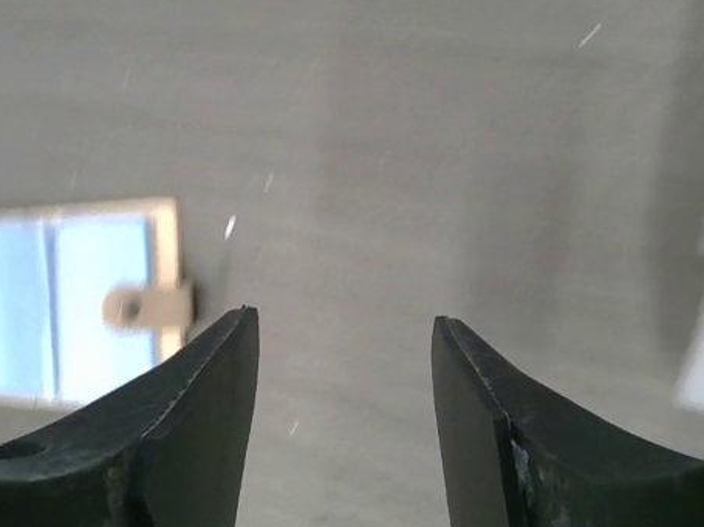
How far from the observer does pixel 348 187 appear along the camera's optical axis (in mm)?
287

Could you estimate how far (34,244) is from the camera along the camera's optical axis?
1.179 ft

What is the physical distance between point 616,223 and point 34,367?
0.992ft

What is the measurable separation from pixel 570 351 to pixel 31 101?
12.00 inches

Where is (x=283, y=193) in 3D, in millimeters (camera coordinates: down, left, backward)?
(-31, 31, -300)

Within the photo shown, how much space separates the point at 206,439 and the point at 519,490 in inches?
1.98

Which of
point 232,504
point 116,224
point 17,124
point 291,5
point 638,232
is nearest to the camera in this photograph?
point 232,504

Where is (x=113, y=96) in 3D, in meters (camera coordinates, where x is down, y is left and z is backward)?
(-0.085, 0.121, -0.338)

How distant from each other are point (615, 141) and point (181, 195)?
196 mm

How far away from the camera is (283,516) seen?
0.310 meters

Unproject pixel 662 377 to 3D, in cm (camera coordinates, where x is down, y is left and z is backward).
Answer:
(4.1, -11.2, -24.0)

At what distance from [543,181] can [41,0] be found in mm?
283

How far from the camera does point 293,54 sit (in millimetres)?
294

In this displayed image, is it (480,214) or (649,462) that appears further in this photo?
(480,214)

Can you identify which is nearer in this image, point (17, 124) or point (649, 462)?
point (649, 462)

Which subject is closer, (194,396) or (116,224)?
(194,396)

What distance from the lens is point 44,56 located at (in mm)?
357

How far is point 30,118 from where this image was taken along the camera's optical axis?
1.192ft

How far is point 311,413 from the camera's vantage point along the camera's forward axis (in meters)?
0.300

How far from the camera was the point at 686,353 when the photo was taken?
236 millimetres

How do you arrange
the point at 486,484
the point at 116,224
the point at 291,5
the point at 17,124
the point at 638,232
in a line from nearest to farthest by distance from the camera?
1. the point at 486,484
2. the point at 638,232
3. the point at 291,5
4. the point at 116,224
5. the point at 17,124

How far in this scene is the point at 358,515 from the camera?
0.294 metres

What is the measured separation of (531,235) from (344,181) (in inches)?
3.24
